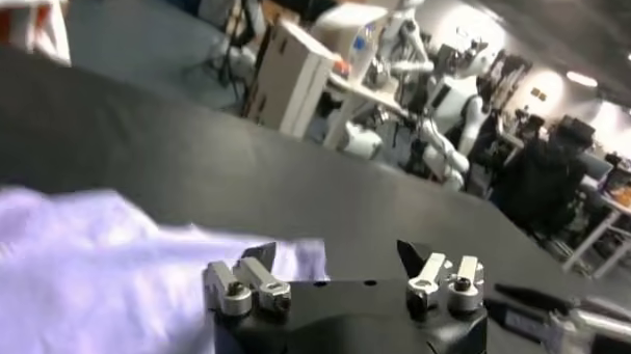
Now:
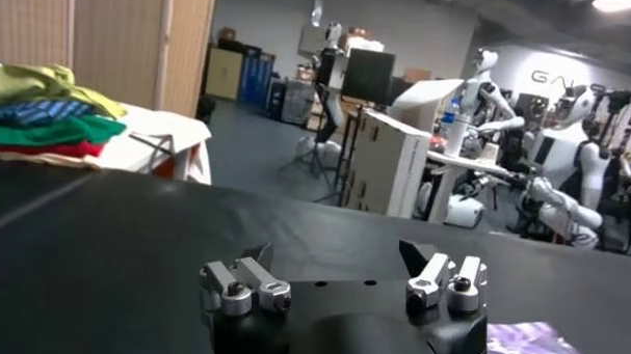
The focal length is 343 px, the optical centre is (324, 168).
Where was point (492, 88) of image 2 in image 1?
[413, 28]
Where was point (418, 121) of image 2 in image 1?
[336, 45]
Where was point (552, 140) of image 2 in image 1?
[449, 88]
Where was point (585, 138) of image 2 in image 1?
[475, 92]
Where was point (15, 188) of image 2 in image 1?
out of view
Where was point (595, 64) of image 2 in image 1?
[508, 31]
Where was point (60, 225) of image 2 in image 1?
out of view
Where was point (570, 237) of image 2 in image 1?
[442, 177]
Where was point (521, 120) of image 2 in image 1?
[431, 66]
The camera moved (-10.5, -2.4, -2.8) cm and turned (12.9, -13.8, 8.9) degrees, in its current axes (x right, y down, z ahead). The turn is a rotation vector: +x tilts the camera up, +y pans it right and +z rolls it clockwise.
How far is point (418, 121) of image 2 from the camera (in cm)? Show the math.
Same point in image 1: (336, 45)
Lens distortion: small
Without the rotation = (336, 45) rotated by (-12.9, 13.8, -8.9) degrees = (405, 118)
Shift in x = 405 − 418 = -13 px
Pixels from centre = 405 − 324 = 81 px
Depth = (focal length × move right − pixels from centre × move ahead) / shift = (343 × (-10.5) − 81 × (-2.8)) / (-13) = (-3601.5 − (-226.8)) / (-13) = -3374.7 / (-13) = 259.6 cm
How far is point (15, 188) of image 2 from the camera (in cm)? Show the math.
Same point in image 1: out of view, so can't triangulate
Depth by eye ≈ 46.3 cm
